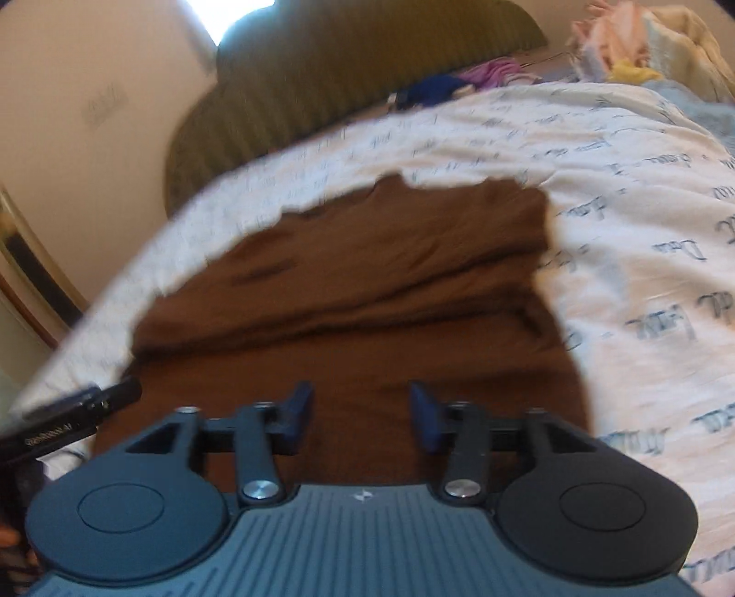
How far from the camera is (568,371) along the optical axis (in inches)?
5.67

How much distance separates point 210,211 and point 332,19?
93.9 centimetres

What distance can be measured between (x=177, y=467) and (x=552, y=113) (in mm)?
521

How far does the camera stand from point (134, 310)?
0.439m

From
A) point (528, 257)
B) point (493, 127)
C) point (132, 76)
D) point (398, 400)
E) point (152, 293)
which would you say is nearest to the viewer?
point (398, 400)

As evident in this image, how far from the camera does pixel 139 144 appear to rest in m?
0.868

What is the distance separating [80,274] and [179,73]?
760 millimetres

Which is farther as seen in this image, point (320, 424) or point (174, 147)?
point (174, 147)

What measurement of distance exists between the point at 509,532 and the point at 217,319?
304 millimetres

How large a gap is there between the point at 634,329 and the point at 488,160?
10.23 inches

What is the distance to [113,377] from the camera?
0.334 metres

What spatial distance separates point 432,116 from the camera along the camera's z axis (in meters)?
0.493

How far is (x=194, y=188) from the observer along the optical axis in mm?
1002

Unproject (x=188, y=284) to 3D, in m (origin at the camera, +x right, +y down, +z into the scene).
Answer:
(-0.228, -0.033, 0.403)

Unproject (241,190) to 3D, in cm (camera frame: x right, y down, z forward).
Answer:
(-24.1, -23.6, 61.5)

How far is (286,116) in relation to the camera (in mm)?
1035

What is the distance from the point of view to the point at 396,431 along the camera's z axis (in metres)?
0.165

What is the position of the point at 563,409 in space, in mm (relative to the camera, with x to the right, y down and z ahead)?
(90, 45, 132)

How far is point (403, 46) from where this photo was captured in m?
1.074

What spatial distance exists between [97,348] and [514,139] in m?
0.650

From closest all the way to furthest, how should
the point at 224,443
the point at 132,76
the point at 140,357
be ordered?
the point at 224,443, the point at 140,357, the point at 132,76

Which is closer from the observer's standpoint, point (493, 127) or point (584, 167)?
point (584, 167)

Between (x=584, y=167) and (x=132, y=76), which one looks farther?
(x=132, y=76)
